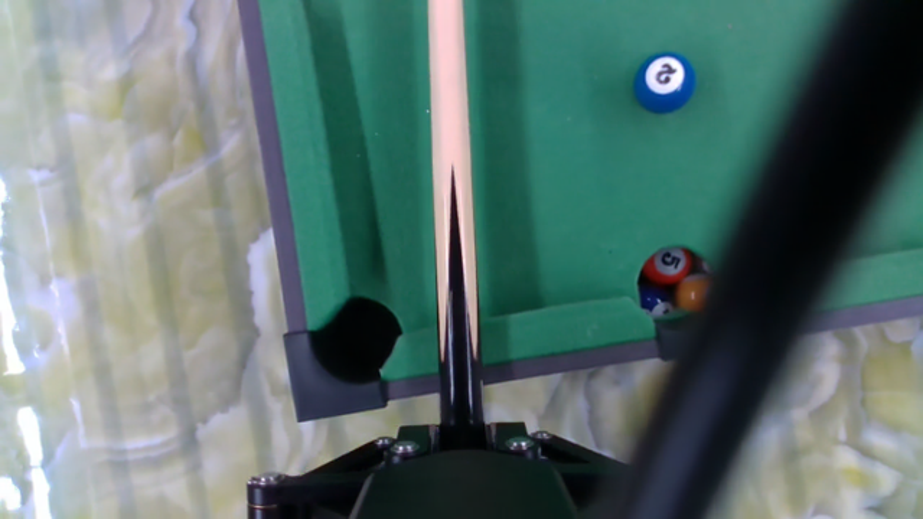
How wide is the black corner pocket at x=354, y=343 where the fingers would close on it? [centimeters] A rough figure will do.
~4 cm.
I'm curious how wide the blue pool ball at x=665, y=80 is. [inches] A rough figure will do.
~1 in.
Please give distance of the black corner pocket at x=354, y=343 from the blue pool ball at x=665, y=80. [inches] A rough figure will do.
~7 in.
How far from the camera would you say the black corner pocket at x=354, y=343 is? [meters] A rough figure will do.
~0.29 m.
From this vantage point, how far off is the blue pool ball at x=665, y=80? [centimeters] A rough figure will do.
~27 cm.
